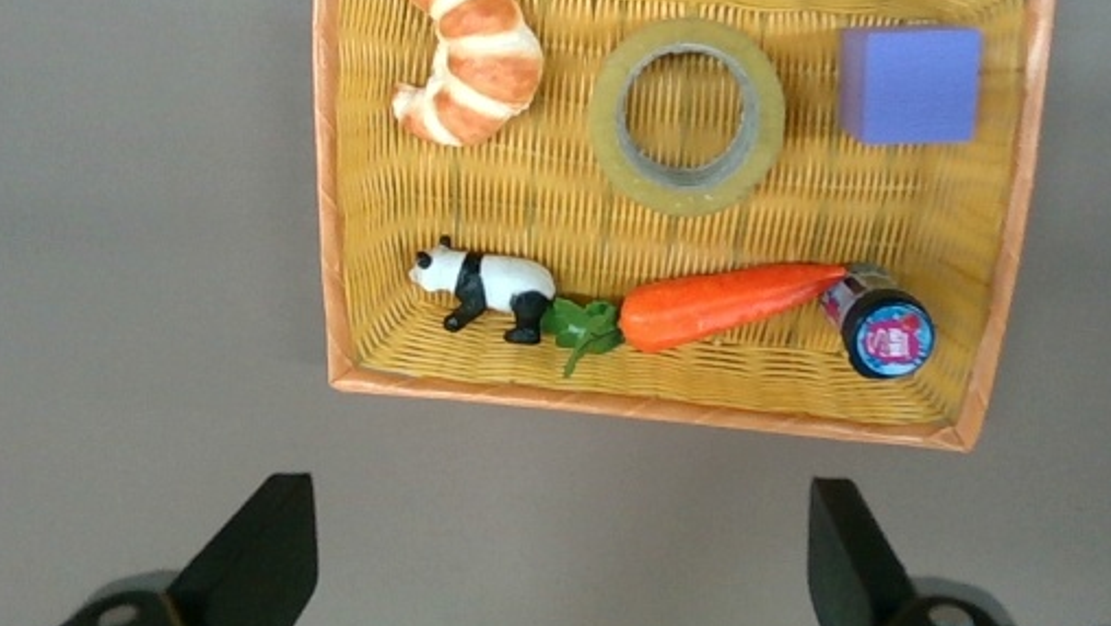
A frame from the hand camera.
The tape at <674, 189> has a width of 109 millimeters.
